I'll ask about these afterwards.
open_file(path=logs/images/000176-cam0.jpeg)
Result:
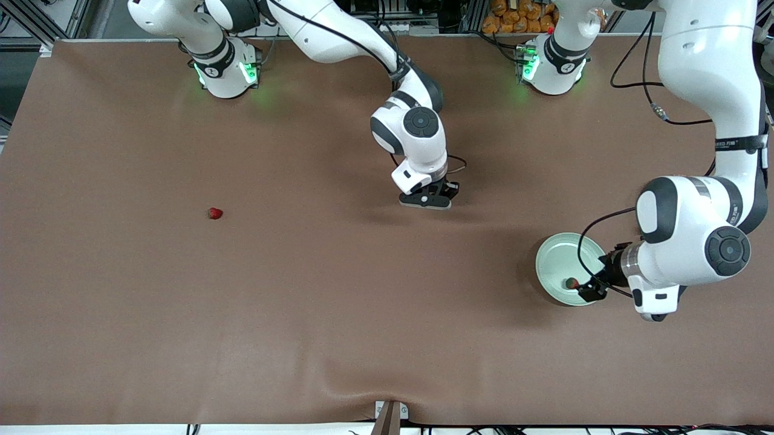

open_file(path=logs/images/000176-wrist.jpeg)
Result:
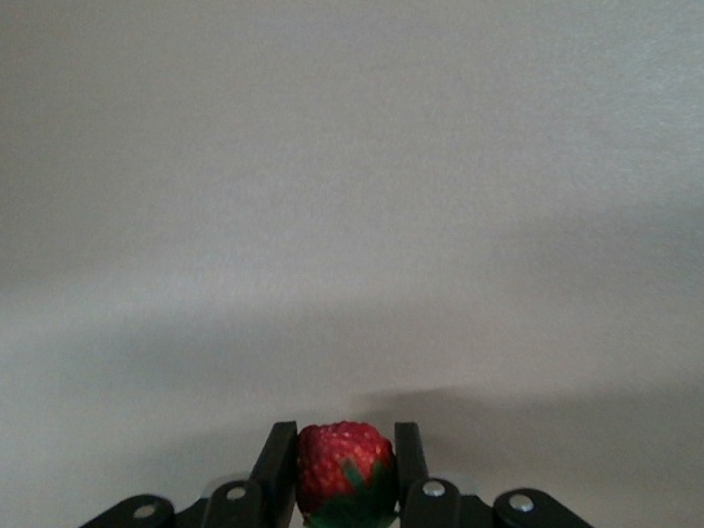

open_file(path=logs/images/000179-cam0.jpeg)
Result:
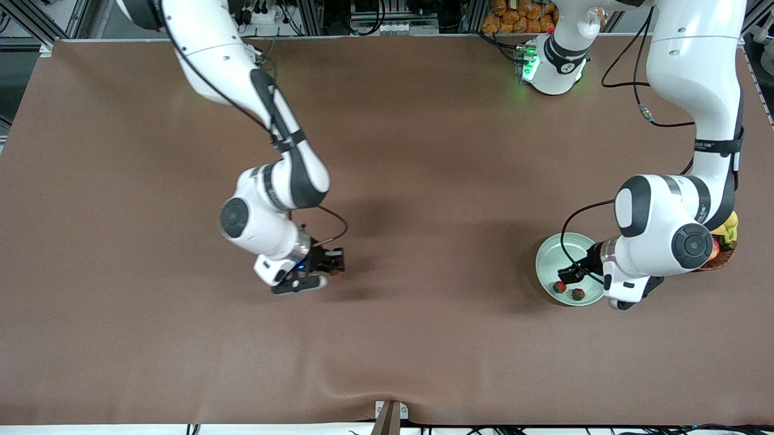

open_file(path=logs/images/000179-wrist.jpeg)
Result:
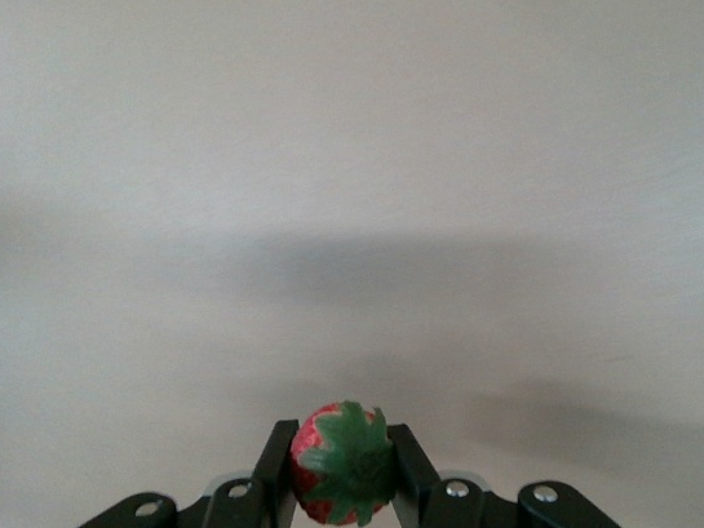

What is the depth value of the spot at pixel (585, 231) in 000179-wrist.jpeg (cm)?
19.9cm

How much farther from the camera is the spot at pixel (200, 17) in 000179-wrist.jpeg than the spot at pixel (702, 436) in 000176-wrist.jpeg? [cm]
11.3cm

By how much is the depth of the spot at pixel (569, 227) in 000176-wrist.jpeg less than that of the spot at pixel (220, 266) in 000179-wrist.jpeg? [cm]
10.5cm

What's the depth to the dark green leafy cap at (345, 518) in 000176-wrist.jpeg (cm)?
12.9cm

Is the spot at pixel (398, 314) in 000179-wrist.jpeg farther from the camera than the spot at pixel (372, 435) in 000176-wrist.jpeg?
yes

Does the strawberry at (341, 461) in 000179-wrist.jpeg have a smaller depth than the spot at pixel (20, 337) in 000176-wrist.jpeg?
yes

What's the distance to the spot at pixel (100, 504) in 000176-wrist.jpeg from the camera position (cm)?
21.3cm

